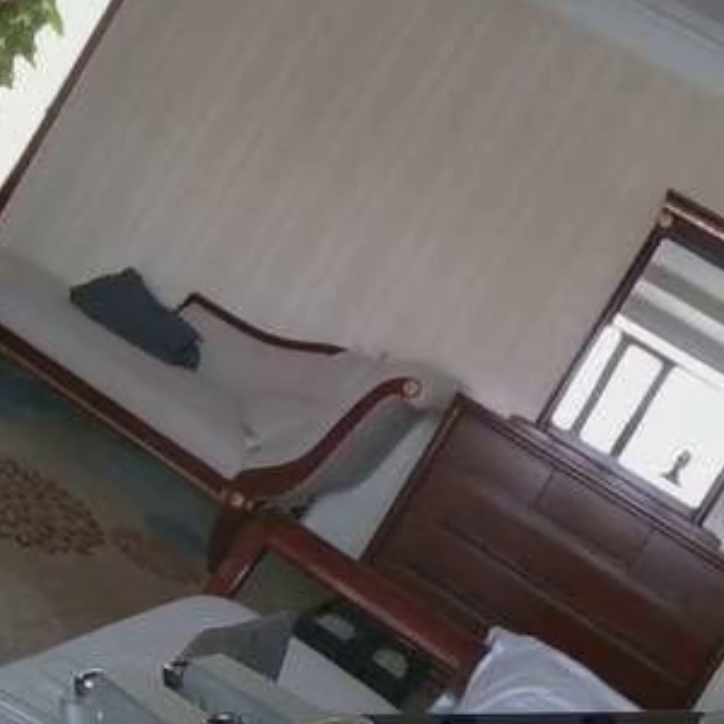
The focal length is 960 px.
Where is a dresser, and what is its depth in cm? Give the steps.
Position in the image: (510, 532)
Edge pixels: (413, 476), (720, 658)
Apparent span = sqrt((720 - 413)^2 + (658 - 476)^2) = 357 px
Physical span ≈ 111.0 cm
Depth = focal length * physical span / apparent span = 960 * 111.0 / 357 = 298.5 cm
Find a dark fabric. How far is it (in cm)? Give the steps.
Position in the image: (119, 302)
Edge pixels: (91, 281), (199, 348)
Apparent span = sqrt((199 - 91)^2 + (348 - 281)^2) = 127 px
Physical span ≈ 44.5 cm
Depth = focal length * physical span / apparent span = 960 * 44.5 / 127 = 336.4 cm
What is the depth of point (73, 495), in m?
2.809
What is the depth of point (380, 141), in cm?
361.0
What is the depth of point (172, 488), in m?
3.374
